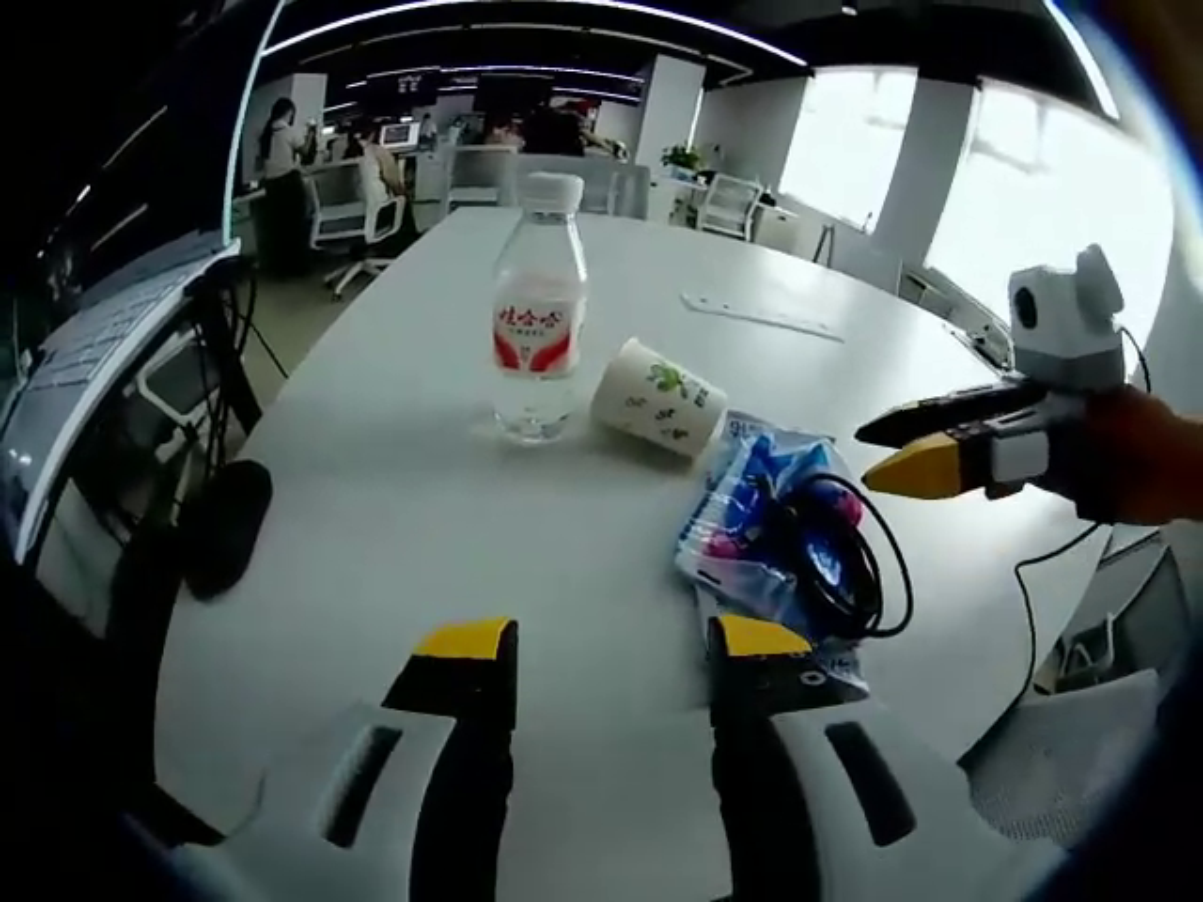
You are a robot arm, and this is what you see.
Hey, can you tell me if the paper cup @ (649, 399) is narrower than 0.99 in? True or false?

false

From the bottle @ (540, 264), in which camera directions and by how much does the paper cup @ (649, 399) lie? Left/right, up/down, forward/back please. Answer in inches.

right 2.4 in, down 2.6 in, forward 2.5 in

